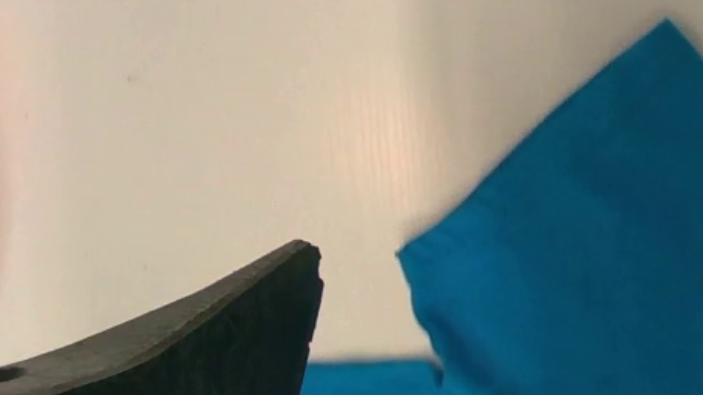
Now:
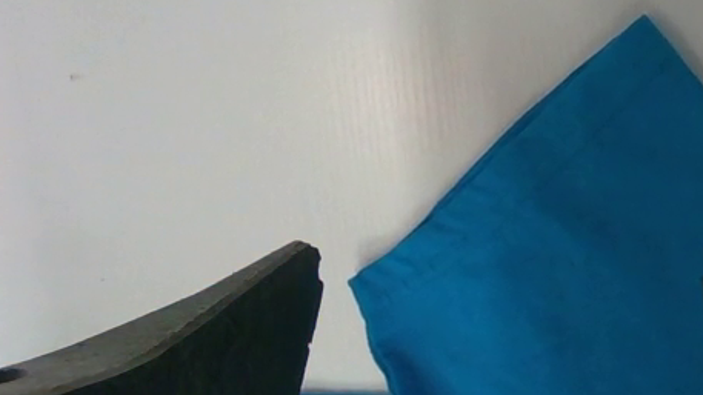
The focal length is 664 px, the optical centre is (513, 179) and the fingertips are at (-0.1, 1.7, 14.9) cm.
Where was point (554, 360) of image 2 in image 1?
[582, 319]
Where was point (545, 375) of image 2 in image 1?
[575, 330]
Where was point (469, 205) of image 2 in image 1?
[512, 180]
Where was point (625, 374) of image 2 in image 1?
[647, 327]
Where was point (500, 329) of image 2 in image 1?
[536, 291]
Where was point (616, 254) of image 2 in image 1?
[642, 221]
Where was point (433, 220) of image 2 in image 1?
[477, 195]
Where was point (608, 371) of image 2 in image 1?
[632, 324]
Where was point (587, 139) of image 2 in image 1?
[617, 122]
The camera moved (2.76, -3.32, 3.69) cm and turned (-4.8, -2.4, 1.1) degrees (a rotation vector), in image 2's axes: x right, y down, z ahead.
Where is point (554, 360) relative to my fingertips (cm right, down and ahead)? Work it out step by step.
Match in image 1: (582, 319)
Lens distortion: small
Corrected for the turn = (582, 319) rotated by (4.8, 2.4, -1.1) degrees = (611, 261)
Disparity in y = 261 - 360 = -99 px
Pixels from centre = 261 - 179 = 82 px
Depth = (focal length * move down - pixels from centre * move ahead) / disparity = (664 * (-3.32) - 82 * 3.69) / (-99) = (-2204.48 - 302.58) / (-99) = -2507.06 / (-99) = 25.3 cm
Right of the camera = (x - centre x) * depth / focal length = (554 - 513) * 25.3 / 664 = 1.6 cm
Down from the camera = (y - centre y) * depth / focal length = (360 - 179) * 25.3 / 664 = 6.9 cm
Offset = (right, down, depth) - fingertips = (1.6, 6.9, 25.3) - (-0.1, 1.7, 14.9) = (1.7, 5.2, 10.4) cm
Between the fingers? no
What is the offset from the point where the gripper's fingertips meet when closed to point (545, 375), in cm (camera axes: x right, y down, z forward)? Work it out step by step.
Match in image 1: (575, 330)
Lens distortion: small
Corrected for the turn = (575, 330) rotated by (4.8, 2.4, -1.1) degrees = (604, 272)
Disparity in y = 272 - 375 = -103 px
Pixels from centre = 272 - 179 = 93 px
Depth = (focal length * move down - pixels from centre * move ahead) / disparity = (664 * (-3.32) - 93 * 3.69) / (-103) = (-2204.48 - 343.17) / (-103) = -2547.65 / (-103) = 24.7 cm
Right of the camera = (x - centre x) * depth / focal length = (545 - 513) * 24.7 / 664 = 1.2 cm
Down from the camera = (y - centre y) * depth / focal length = (375 - 179) * 24.7 / 664 = 7.3 cm
Offset = (right, down, depth) - fingertips = (1.2, 7.3, 24.7) - (-0.1, 1.7, 14.9) = (1.3, 5.6, 9.8) cm
Between the fingers? no
